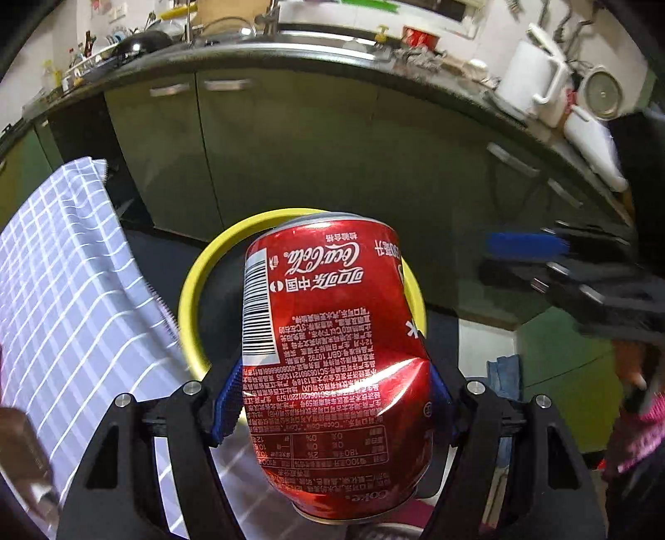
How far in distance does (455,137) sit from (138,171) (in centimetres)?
97.4

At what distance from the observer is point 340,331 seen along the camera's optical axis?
80 mm

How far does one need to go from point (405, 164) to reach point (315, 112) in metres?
0.22

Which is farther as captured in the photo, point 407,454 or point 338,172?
point 338,172

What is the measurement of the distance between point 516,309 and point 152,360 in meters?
1.15

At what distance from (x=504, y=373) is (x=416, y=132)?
997 millimetres

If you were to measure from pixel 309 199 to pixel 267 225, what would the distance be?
396mm

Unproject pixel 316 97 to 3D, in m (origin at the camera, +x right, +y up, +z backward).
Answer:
(-0.027, 0.345, -0.413)

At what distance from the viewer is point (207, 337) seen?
8.69 inches

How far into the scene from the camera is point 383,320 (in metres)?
0.08

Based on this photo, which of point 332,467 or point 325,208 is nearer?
point 332,467

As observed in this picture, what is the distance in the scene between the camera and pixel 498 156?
40.0 centimetres

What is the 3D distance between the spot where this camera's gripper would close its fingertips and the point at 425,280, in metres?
0.78

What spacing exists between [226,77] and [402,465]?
62.5cm

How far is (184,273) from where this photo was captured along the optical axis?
3.080ft

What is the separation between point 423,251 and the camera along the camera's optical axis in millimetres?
712

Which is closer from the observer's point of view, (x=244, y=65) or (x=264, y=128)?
(x=244, y=65)

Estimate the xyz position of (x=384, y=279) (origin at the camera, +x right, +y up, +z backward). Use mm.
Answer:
(19, -2, -89)

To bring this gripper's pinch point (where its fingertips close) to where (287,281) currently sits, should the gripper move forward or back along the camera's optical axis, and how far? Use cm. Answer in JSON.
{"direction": "back", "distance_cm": 4.1}

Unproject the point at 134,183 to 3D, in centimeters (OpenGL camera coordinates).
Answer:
(-75.9, 35.1, -73.1)

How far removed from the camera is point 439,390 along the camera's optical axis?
0.244 ft

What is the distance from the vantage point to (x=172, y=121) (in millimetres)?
490

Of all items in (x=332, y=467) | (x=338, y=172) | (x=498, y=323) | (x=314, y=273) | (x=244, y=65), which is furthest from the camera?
(x=498, y=323)

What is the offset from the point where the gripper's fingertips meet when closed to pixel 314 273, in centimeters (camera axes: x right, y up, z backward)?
(-0.5, 3.5, 4.2)

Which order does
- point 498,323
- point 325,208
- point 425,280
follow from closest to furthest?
point 325,208, point 425,280, point 498,323

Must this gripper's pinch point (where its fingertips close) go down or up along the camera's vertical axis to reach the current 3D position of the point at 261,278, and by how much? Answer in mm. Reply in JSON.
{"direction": "up", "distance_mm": 33}

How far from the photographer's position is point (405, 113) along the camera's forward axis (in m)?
0.40
